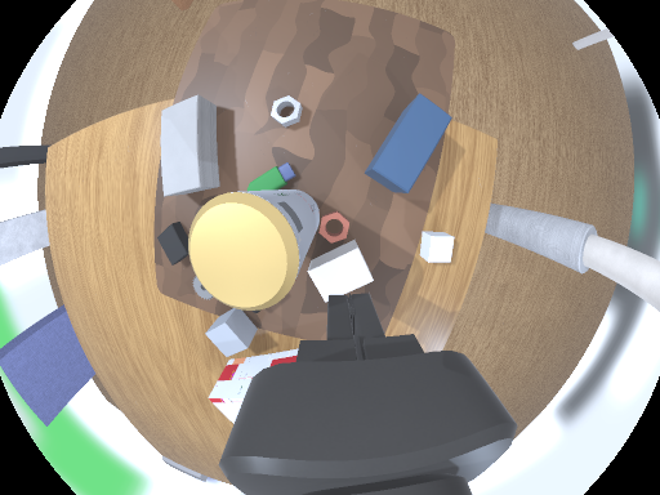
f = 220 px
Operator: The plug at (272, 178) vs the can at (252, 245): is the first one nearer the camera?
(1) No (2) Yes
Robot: 1
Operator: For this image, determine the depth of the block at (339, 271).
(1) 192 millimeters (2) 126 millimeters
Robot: 1
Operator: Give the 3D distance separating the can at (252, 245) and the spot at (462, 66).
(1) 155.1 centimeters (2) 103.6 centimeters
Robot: 1
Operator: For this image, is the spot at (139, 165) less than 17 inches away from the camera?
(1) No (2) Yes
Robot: 2
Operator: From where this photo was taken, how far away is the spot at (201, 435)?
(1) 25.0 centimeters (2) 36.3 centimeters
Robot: 2
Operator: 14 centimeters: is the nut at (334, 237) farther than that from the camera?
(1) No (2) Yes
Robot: 2
